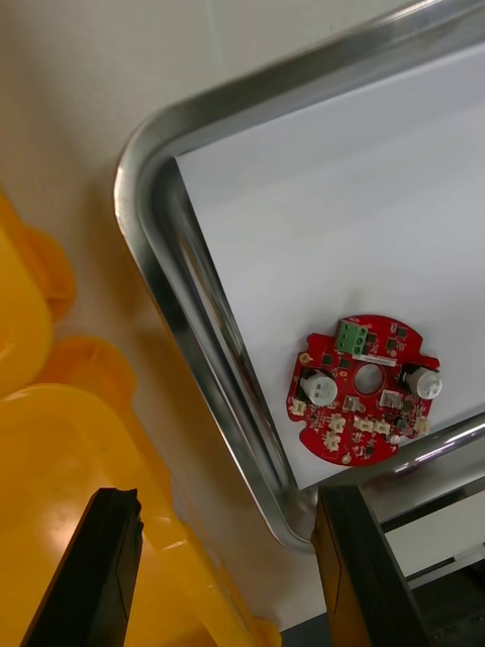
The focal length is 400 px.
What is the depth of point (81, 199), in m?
0.186
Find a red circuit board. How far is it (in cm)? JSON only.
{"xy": [391, 407], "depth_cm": 23.3}
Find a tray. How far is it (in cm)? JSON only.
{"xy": [154, 207], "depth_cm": 17.1}
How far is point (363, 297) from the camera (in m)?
0.219
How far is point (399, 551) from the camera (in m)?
0.293
